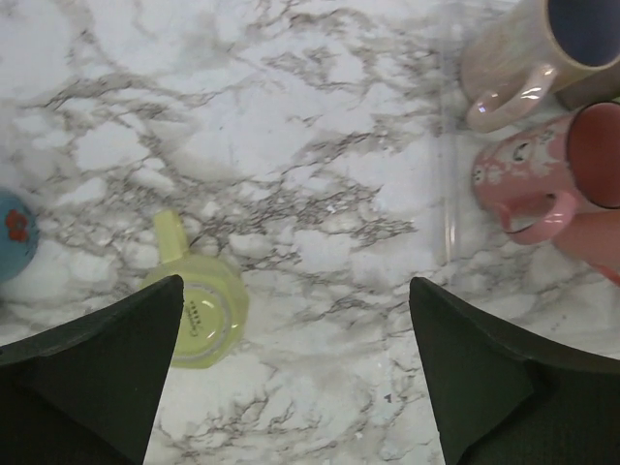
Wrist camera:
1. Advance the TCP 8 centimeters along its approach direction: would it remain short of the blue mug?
yes
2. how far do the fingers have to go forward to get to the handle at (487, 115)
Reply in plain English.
For the fingertips to be even with the handle at (487, 115), the arm must advance 22.2 centimeters.
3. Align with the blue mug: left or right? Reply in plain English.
To reach the blue mug, the hand has to go left.
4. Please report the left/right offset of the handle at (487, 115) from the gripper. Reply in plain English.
The TCP must translate sideways to align with the handle at (487, 115), by 16.5 centimeters to the right.
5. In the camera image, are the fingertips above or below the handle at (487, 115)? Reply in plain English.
In the camera image, the fingertips are below the handle at (487, 115).
